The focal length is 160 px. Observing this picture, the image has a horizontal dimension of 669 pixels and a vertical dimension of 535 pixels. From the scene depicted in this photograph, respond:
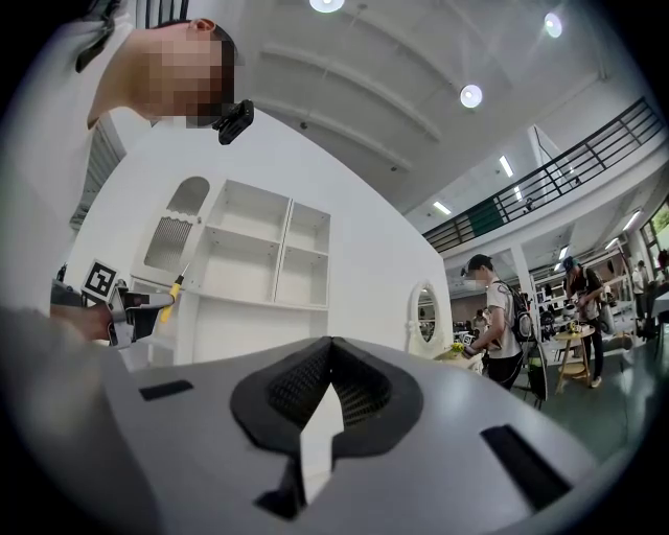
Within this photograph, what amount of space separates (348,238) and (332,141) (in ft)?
13.794

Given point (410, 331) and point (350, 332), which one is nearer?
point (350, 332)

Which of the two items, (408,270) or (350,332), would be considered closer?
(350,332)

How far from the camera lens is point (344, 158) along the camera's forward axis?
4172mm

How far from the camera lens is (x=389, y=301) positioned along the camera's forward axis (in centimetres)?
132.6

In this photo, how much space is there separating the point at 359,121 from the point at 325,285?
5.051 m

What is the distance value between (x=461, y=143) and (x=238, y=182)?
5457 mm

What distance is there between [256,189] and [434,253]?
7.241 ft

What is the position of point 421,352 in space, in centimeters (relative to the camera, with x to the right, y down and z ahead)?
(81.0, 83.0, 124.3)

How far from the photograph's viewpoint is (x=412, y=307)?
138.1 centimetres

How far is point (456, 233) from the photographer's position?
3.402 m

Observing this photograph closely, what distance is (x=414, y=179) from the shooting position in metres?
4.597

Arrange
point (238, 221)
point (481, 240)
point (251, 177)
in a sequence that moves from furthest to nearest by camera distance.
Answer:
point (481, 240)
point (251, 177)
point (238, 221)

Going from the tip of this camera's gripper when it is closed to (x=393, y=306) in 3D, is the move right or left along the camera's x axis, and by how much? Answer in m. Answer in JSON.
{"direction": "right", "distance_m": 0.533}

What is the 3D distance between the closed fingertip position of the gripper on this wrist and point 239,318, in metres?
0.935

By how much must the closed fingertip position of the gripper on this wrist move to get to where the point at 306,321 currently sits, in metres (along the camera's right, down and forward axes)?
(-0.176, 0.332, 0.897)

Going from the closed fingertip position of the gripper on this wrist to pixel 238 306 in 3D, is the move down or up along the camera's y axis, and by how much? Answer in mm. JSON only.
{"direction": "down", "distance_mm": 204}

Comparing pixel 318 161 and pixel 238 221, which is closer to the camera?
pixel 238 221

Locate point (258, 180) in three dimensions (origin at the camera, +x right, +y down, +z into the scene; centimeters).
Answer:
(-58.7, -64.5, 107.7)

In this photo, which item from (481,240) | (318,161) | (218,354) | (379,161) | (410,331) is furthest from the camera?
(379,161)

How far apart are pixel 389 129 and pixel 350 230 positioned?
14.851 ft

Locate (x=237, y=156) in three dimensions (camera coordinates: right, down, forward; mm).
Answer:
(-804, -892, 1045)

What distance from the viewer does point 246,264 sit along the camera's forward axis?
2.964ft

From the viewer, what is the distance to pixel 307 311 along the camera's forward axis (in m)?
1.027

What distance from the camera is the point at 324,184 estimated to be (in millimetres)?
1402

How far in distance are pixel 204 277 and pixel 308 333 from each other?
2.391 feet

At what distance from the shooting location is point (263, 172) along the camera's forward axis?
1.123 metres
